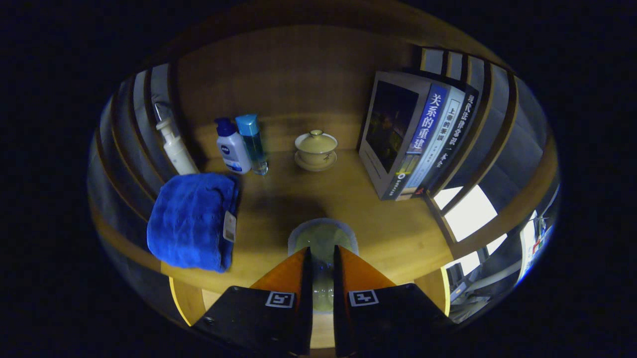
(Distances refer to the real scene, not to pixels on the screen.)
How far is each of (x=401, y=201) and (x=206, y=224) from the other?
1.136ft

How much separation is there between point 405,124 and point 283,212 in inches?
10.10

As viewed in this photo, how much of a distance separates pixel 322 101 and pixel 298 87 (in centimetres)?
6.3

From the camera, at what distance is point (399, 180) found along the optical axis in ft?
0.84

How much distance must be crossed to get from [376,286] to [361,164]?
338 mm

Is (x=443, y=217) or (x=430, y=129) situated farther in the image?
(x=443, y=217)

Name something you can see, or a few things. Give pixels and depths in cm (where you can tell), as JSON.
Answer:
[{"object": "clear glass jar", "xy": [322, 236]}, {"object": "worktop", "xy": [358, 204], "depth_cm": 29.7}, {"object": "folded blue towel", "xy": [191, 221], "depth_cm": 17.8}, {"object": "lidded cup", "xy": [315, 146], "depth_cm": 30.5}]

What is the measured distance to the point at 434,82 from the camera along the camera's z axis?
0.12m

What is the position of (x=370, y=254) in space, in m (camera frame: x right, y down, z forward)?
(0.073, 0.123, 0.226)

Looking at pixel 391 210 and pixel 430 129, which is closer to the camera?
pixel 430 129

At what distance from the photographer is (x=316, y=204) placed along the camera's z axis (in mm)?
294

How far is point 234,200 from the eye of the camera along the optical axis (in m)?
0.25

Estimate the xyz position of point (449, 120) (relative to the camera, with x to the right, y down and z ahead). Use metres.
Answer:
(0.175, -0.105, 0.157)

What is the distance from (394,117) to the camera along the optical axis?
0.734 ft

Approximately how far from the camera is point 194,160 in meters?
0.37

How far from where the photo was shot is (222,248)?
186mm

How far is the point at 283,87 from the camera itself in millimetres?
269

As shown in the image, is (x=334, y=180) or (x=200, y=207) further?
(x=334, y=180)
